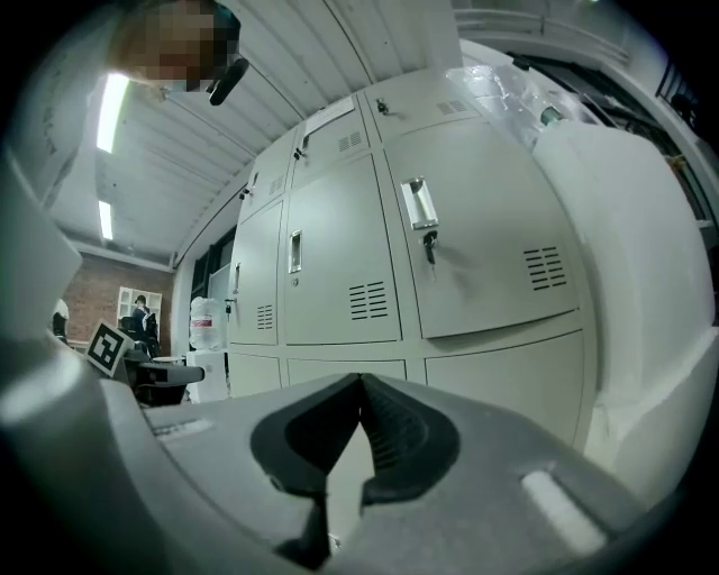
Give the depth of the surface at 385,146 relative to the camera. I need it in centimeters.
It's about 33.7 cm away.
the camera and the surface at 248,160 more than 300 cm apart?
No
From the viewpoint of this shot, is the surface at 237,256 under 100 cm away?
Yes
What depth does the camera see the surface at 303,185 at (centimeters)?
The camera is 44.0 cm from the surface at 303,185.
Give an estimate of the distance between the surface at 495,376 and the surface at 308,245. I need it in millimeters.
Around 438 mm, point to point.
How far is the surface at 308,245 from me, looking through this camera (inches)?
The camera is 15.1 in from the surface at 308,245.
